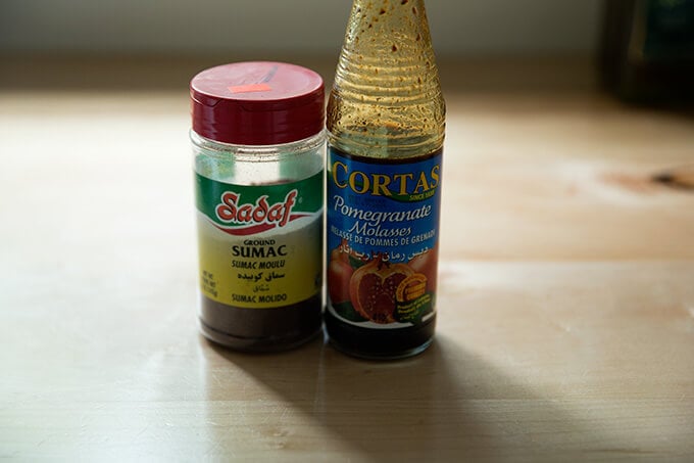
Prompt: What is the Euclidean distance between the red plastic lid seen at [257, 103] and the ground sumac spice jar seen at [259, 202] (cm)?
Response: 5.1 centimeters

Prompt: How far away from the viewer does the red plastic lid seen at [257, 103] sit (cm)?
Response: 70.6 centimeters

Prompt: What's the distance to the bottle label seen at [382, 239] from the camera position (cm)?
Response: 73.2 centimeters

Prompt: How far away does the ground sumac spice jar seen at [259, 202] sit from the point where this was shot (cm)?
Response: 72.6 centimeters

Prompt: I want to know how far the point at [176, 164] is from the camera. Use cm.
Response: 100.9 centimeters

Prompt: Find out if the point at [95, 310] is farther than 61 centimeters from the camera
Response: yes

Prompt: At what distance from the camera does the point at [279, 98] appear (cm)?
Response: 71.1 centimeters

